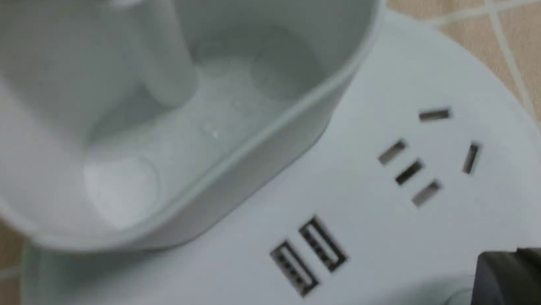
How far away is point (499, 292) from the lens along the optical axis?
9.8cm

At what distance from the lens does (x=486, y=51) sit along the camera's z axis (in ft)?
0.540

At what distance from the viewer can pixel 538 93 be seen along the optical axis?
0.535 ft

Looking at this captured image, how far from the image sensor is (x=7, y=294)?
0.516ft

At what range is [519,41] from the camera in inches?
6.50

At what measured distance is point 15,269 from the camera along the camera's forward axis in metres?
0.158

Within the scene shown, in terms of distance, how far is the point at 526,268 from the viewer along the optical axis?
0.105 metres
